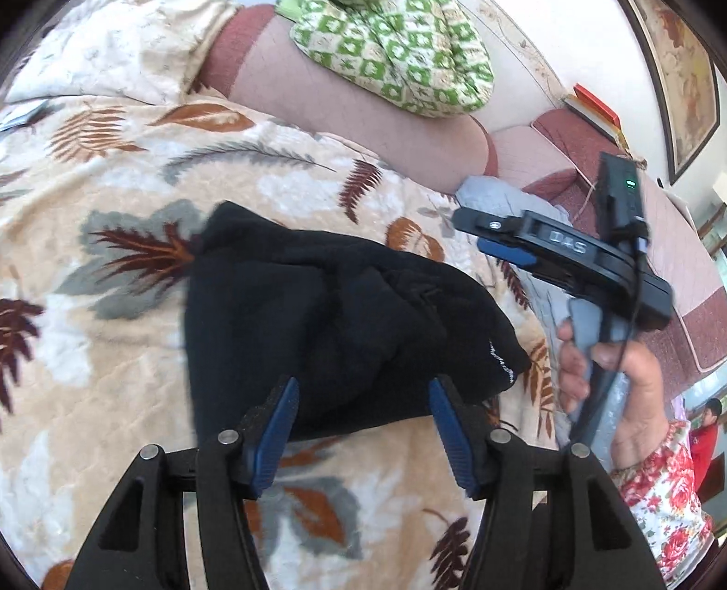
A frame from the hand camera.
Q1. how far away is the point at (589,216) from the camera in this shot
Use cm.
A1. about 62.7cm

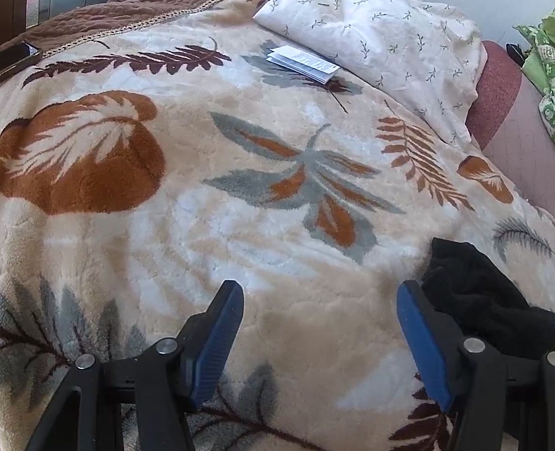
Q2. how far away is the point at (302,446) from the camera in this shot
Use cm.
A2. about 11.1cm

